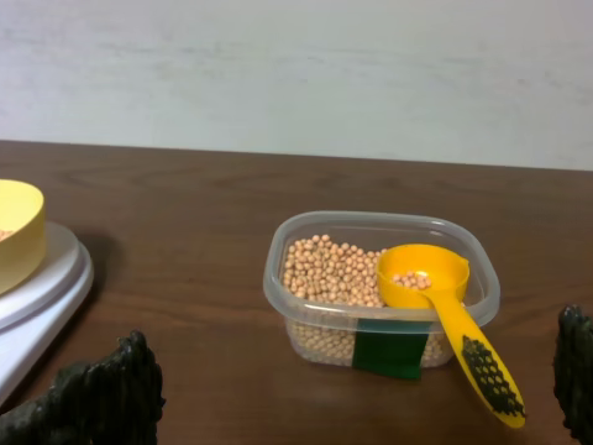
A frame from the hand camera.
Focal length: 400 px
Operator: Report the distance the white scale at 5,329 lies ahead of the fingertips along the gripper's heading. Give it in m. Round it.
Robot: 0.14 m
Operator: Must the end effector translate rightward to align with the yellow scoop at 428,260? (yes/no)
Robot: Yes
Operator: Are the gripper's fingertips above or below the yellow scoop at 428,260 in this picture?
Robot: Below
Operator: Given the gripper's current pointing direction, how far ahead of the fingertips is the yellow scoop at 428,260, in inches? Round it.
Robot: 8 in
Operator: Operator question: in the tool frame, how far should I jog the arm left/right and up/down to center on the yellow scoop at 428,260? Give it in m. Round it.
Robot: 0.06 m to the right and 0.08 m down
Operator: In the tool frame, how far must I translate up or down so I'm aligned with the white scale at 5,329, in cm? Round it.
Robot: 11 cm down
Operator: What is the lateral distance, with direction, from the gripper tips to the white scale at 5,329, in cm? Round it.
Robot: 23 cm to the left
